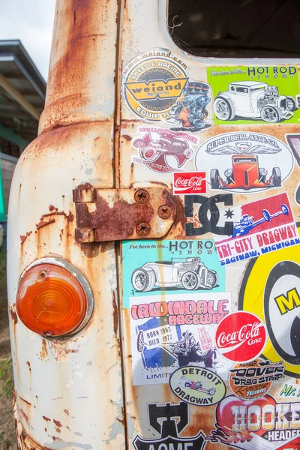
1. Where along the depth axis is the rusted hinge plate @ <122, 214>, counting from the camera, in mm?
498 millimeters
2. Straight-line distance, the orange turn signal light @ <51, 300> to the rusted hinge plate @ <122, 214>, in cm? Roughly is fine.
13 centimeters
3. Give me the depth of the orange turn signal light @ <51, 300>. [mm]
487 millimeters
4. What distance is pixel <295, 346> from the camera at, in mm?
515 millimeters
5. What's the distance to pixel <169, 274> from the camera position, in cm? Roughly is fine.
51 centimeters
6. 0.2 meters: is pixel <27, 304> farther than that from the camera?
yes
